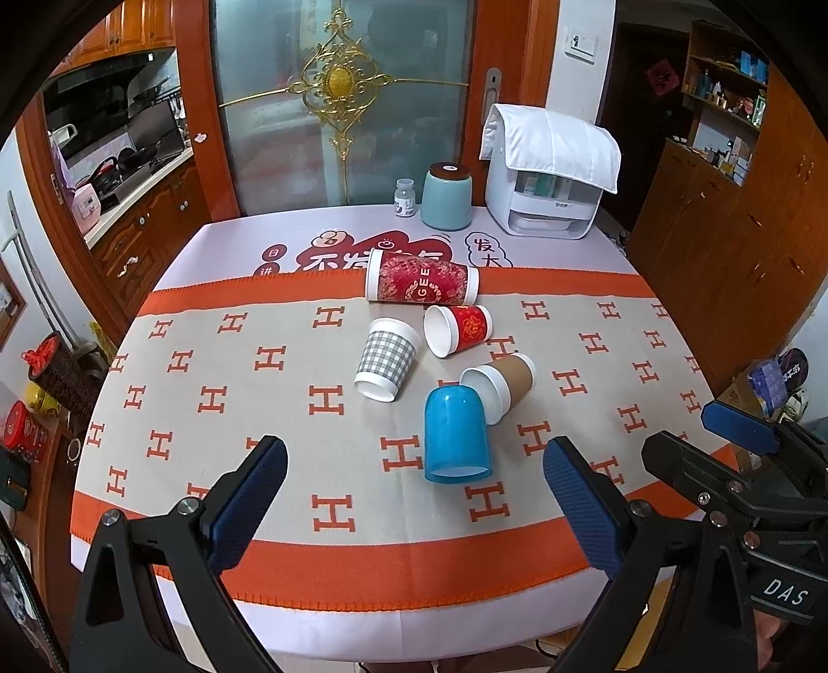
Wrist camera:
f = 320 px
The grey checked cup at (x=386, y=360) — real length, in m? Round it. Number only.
0.11
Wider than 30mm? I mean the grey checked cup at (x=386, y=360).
yes
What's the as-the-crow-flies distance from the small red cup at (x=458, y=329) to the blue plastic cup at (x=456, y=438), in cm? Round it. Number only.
15
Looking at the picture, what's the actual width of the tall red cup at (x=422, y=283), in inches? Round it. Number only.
3
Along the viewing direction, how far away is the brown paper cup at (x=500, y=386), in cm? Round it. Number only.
34
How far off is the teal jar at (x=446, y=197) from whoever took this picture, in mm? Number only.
607
